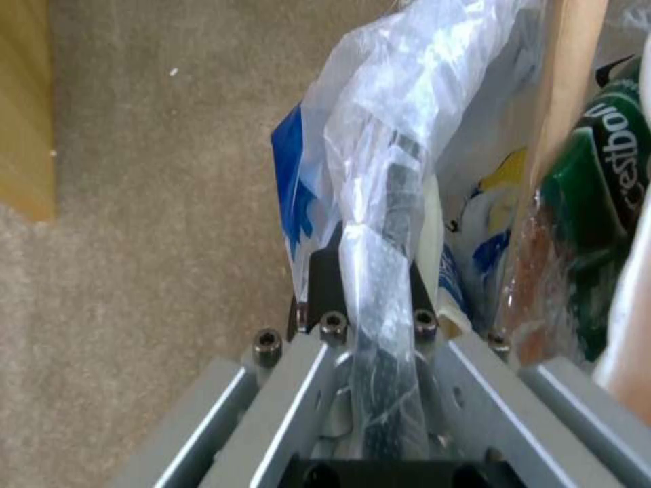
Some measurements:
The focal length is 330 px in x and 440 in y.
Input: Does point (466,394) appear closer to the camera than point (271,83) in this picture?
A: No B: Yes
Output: B: Yes
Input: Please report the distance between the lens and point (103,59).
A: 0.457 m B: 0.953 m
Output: A: 0.457 m
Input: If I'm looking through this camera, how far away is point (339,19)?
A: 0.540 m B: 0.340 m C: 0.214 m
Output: A: 0.540 m
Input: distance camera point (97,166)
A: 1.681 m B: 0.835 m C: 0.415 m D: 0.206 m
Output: C: 0.415 m
